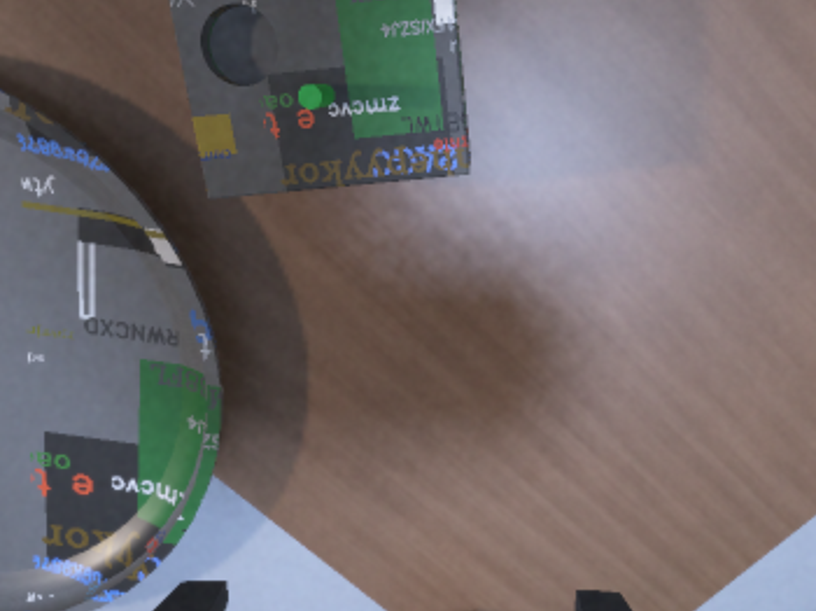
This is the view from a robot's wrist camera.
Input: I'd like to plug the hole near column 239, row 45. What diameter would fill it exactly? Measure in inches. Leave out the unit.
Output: 0.7
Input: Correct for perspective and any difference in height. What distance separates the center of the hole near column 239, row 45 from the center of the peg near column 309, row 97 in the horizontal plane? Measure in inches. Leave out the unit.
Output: 0.9
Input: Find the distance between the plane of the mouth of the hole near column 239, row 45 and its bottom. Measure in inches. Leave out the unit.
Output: 0.3
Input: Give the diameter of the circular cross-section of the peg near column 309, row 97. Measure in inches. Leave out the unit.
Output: 0.2
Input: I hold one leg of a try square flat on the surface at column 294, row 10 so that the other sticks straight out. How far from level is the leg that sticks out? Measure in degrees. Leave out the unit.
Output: 90
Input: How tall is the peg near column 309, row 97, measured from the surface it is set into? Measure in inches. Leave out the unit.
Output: 0.7
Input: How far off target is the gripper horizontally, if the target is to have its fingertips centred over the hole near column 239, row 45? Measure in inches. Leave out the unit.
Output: 4.2
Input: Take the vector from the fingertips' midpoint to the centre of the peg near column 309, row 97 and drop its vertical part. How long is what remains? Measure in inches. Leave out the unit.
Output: 3.6
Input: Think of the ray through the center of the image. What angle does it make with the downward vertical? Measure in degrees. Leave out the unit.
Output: 17
